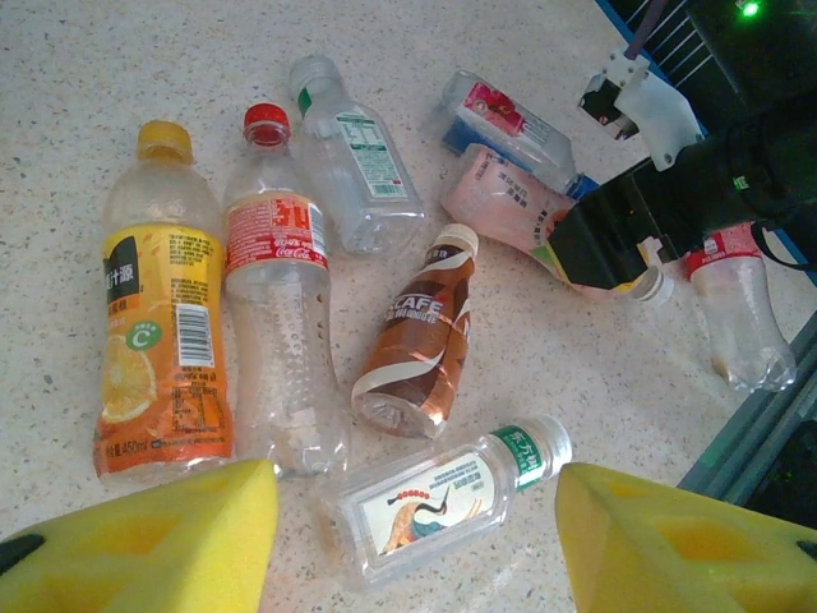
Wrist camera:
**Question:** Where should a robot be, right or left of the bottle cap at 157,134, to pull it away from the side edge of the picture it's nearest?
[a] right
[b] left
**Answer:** a

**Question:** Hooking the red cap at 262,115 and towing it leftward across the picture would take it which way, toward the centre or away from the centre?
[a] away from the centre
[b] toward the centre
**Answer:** a

